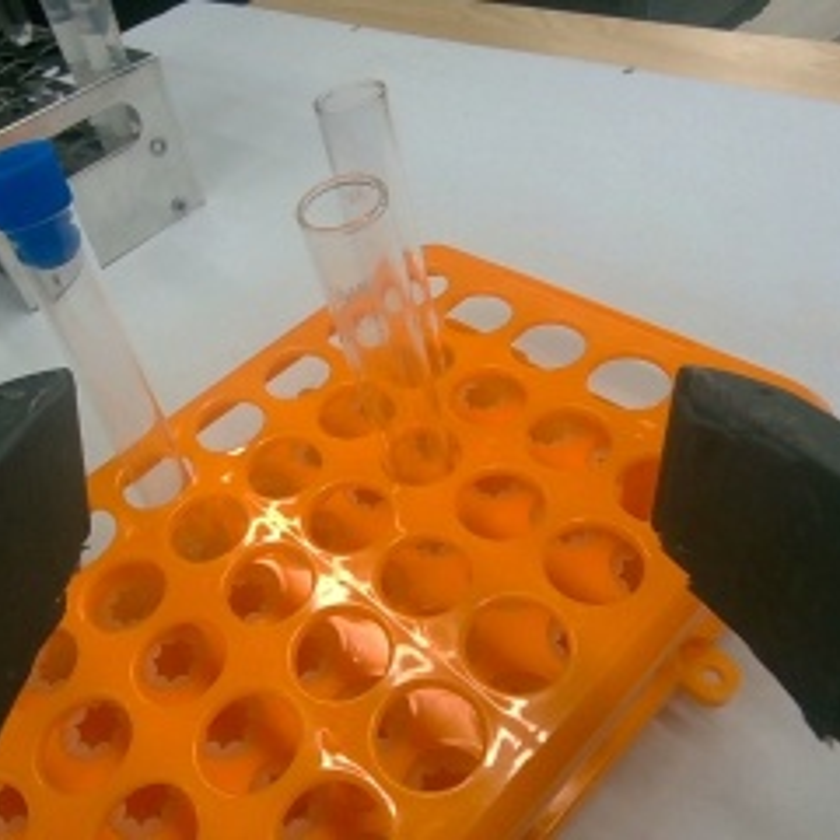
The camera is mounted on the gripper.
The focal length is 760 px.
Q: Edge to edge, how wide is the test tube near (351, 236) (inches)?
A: 0.6 inches
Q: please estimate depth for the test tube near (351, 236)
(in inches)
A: 4.7 inches
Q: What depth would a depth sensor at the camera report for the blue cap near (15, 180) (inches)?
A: 5.2 inches
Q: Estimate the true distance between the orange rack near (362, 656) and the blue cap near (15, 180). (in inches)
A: 4.2 inches
